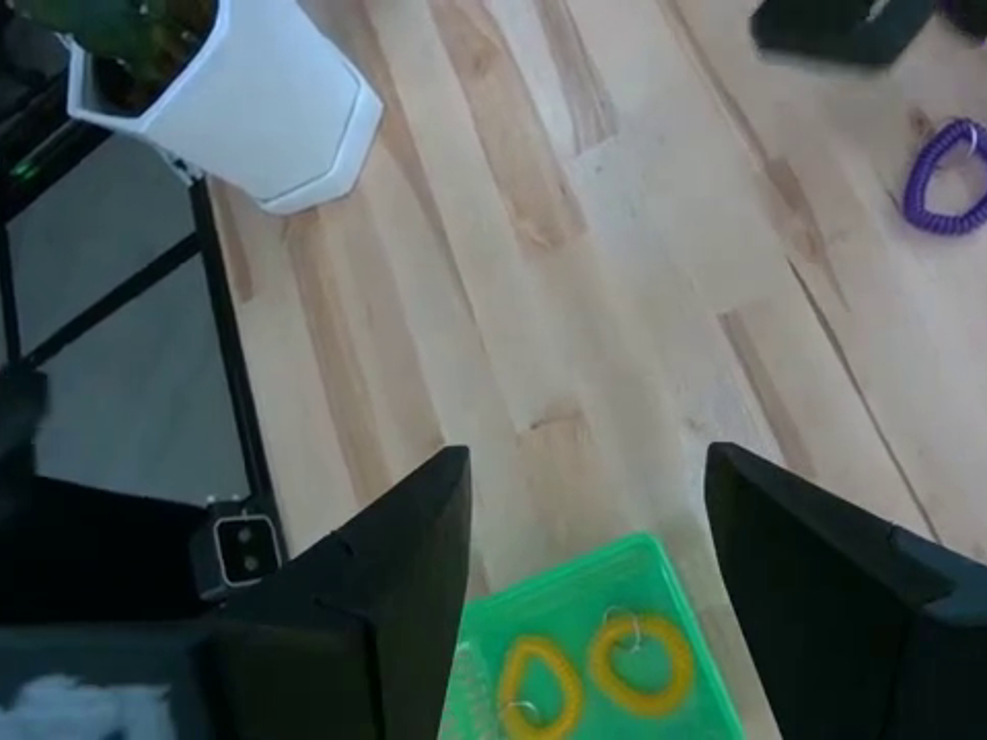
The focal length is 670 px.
Is less or more of the white pot at column 264, row 114 found on the photo's right half than on its left half?

Less.

A vertical line starts at the photo's centre and slides sideways. To reach a side edge without ever crossing the white pot at column 264, row 114, which way should it slide, left or right?

Right.

